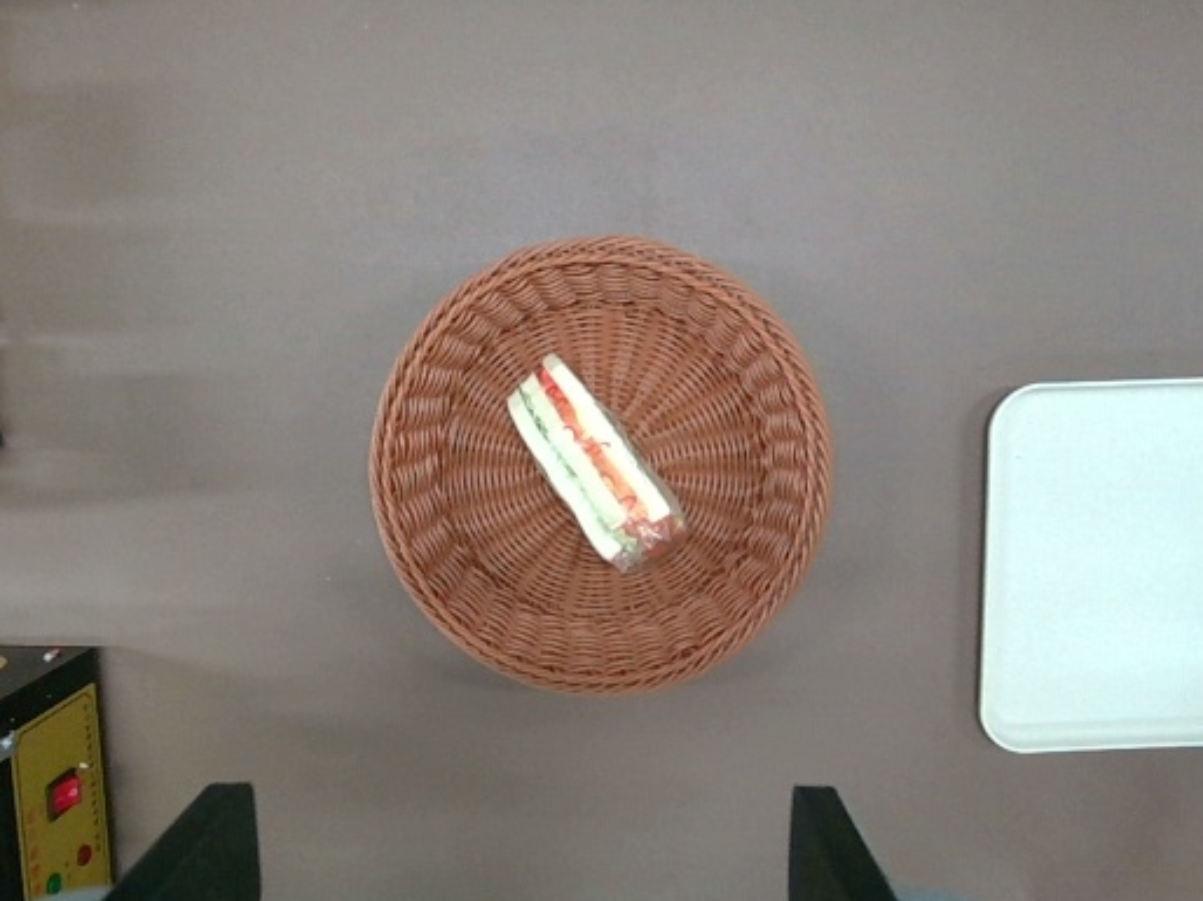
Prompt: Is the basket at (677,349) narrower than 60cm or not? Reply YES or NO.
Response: YES

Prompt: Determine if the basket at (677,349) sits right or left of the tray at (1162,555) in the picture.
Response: left

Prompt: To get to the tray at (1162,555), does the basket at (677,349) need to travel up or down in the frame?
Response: down

